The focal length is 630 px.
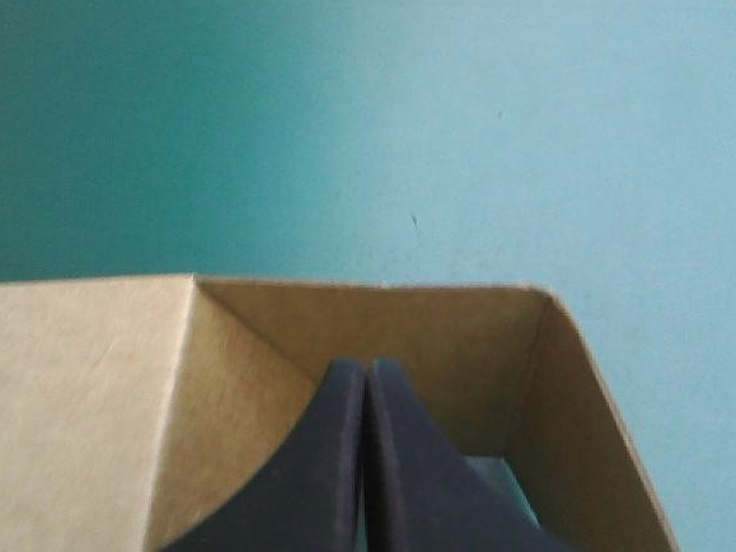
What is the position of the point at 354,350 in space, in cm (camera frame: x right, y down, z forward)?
(-0.6, 3.0, 25.5)

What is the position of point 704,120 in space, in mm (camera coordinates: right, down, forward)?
(205, -95, 385)

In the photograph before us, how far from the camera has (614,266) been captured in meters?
0.362

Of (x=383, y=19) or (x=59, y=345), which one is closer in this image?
(x=59, y=345)

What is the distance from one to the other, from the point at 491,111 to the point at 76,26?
0.315m

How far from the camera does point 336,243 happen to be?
38.6 cm

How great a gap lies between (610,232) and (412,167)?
124 mm

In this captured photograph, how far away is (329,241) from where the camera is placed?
38.7 cm

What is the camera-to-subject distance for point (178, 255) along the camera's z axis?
394 mm

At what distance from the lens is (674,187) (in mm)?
373

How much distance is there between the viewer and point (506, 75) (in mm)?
409

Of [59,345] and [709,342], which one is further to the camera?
[709,342]

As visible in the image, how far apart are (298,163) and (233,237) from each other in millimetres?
64

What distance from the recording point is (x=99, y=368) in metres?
0.178

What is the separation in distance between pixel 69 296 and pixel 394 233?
22.4 centimetres

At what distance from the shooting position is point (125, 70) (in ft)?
1.459

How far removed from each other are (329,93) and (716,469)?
0.312m

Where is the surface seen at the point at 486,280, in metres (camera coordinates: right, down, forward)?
(0.069, 0.002, 0.367)

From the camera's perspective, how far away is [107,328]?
0.598 feet

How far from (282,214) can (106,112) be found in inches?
6.10
